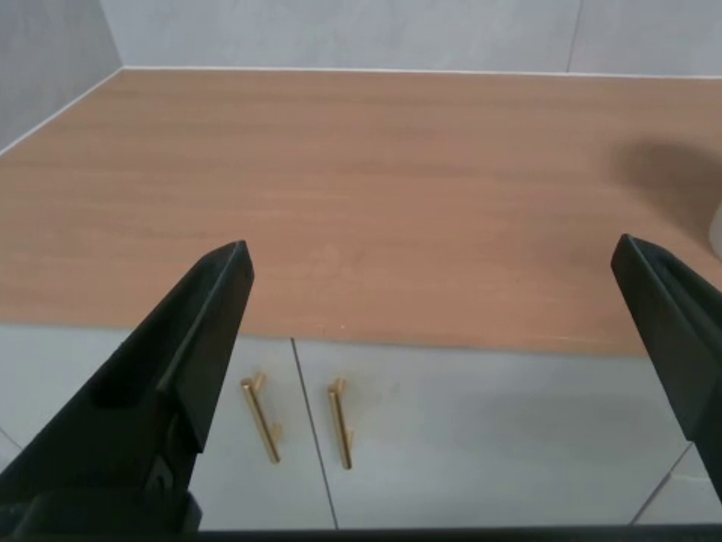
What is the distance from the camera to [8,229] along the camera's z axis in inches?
20.52

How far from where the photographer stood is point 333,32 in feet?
2.720

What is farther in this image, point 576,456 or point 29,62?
point 29,62

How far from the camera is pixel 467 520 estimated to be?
25.81 inches

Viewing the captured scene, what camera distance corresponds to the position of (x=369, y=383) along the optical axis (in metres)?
0.444

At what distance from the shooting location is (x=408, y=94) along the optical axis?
77.9 cm

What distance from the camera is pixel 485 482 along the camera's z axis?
22.72 inches

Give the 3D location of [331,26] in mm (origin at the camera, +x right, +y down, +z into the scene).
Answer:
(-48, -407, 822)

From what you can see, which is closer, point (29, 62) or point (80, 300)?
point (80, 300)

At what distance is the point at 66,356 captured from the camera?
0.455 metres

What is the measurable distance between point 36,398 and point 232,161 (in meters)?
0.333

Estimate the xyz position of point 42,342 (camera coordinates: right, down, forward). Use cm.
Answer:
(-27.6, 6.2, 44.2)

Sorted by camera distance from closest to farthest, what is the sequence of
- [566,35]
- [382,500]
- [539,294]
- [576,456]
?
[539,294] < [576,456] < [382,500] < [566,35]

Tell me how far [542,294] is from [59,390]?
0.481 m

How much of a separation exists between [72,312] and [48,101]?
19.37 inches

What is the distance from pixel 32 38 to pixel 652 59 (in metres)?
0.959

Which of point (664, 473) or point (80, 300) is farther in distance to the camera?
point (664, 473)

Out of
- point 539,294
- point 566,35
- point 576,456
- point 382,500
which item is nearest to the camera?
point 539,294

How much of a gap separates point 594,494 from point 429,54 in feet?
2.355

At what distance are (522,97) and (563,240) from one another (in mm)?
394

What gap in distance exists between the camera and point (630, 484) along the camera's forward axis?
0.549 m

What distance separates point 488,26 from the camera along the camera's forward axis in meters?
0.792

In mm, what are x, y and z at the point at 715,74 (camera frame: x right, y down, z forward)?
(609, -338, 792)
